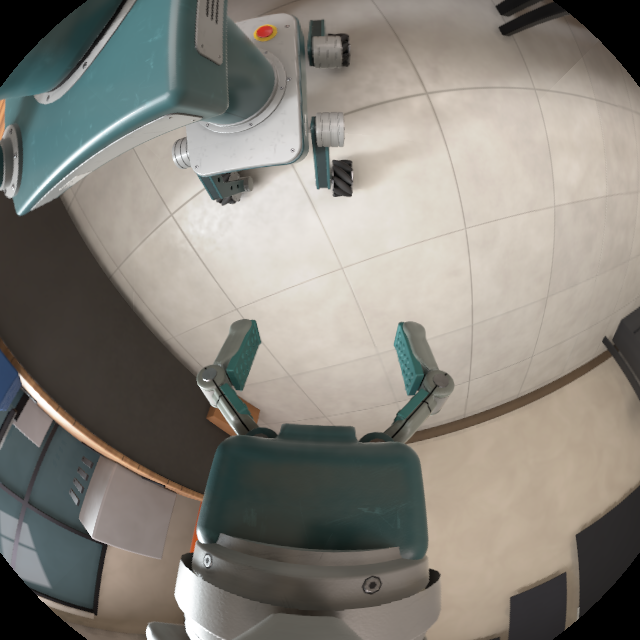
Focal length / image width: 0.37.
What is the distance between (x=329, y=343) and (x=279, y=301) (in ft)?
1.239

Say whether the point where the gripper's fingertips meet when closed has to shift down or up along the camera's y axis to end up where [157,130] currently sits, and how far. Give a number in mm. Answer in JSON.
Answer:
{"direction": "up", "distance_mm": 150}

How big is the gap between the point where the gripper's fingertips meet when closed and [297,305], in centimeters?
107.6

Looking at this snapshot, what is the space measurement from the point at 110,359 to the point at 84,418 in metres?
0.382

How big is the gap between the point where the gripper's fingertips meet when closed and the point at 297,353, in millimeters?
1310

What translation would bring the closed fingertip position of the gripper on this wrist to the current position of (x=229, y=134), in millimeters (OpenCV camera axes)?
(-187, -382, 237)

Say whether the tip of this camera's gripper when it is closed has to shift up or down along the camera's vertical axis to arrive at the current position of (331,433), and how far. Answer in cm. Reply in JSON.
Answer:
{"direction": "down", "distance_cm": 2.6}

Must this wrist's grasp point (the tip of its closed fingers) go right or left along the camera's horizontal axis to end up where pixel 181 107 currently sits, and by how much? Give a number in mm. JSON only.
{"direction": "left", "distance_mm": 87}

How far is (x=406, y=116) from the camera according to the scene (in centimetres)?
61.0

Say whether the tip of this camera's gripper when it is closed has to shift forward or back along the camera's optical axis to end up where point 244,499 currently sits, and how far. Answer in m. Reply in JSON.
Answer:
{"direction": "back", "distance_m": 0.078}

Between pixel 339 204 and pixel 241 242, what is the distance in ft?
1.499

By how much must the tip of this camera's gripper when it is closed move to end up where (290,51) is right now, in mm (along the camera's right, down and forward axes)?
(-59, -515, 120)

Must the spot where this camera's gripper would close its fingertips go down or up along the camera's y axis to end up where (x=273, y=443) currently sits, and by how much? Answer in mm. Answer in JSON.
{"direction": "down", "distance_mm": 27}

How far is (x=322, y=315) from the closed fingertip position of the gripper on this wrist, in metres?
1.098

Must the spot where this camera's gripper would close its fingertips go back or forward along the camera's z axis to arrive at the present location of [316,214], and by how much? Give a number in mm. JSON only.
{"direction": "forward", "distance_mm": 776}

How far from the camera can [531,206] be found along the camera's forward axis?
725 millimetres

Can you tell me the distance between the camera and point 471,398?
5.531 feet

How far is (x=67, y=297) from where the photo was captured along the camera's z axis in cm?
76.3

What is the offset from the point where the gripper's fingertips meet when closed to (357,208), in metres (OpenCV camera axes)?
(0.146, -0.449, 0.749)

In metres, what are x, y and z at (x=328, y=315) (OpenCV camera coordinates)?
(0.043, -0.023, 1.216)
